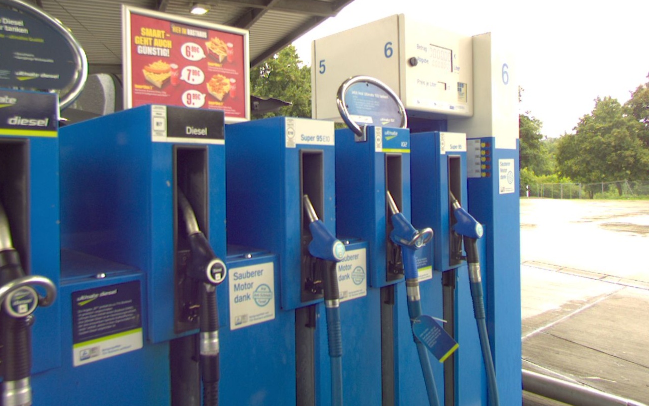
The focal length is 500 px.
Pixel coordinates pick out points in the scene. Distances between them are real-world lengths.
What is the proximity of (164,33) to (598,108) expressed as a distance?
198 feet

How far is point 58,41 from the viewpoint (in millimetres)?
993

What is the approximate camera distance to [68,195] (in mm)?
2207

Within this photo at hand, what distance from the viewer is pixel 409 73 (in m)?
1.83

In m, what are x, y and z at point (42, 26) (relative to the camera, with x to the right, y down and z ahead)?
(-0.58, -0.35, 0.97)

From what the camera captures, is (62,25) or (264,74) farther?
(264,74)

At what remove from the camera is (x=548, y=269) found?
8.72 metres

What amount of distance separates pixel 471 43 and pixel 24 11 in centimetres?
169

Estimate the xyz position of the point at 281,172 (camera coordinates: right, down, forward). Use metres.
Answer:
(-0.17, -0.12, 1.98)

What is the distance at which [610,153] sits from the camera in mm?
50928

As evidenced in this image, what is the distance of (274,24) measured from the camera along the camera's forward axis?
5.04 feet

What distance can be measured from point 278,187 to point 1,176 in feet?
3.27

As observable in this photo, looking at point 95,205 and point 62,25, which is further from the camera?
point 95,205

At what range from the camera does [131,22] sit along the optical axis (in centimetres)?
137

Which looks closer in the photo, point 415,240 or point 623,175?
point 415,240

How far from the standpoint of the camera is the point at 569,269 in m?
8.66

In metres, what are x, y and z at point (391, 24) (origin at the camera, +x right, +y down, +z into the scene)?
(0.25, -0.65, 1.89)

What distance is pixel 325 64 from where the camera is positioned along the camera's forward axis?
221 cm

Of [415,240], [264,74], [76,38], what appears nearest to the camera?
[76,38]

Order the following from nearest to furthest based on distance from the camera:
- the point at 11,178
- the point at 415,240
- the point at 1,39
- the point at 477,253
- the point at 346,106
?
the point at 11,178
the point at 346,106
the point at 1,39
the point at 477,253
the point at 415,240

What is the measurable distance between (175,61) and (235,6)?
26 cm

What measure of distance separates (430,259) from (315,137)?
27.4ft

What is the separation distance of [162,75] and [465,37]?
1321 millimetres
